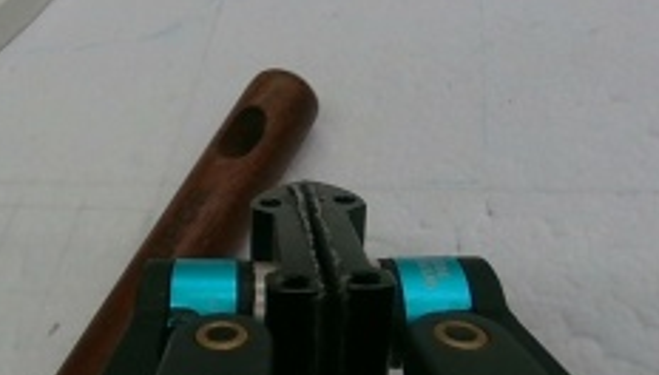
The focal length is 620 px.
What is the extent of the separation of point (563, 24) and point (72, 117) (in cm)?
13.2

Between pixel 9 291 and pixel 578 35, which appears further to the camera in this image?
pixel 578 35

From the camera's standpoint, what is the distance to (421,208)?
137mm

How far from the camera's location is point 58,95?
0.175m

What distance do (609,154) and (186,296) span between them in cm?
9.9

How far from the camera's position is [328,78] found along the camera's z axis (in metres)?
0.164

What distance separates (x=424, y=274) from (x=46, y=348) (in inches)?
3.56

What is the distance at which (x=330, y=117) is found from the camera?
15.6 cm

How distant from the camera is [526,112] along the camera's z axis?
0.149 meters

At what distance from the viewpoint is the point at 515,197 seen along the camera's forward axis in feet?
0.447

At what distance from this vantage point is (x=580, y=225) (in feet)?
0.428

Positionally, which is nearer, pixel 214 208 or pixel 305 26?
pixel 214 208

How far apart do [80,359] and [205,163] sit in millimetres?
50

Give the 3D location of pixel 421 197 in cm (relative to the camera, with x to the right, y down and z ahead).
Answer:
(1.9, 0.2, 13.9)

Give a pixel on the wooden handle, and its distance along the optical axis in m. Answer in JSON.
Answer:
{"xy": [186, 214], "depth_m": 0.121}

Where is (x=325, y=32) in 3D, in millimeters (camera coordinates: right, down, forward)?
(-2, -43, 174)

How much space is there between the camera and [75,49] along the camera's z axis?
0.187 metres

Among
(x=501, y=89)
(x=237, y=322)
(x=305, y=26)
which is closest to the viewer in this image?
(x=237, y=322)
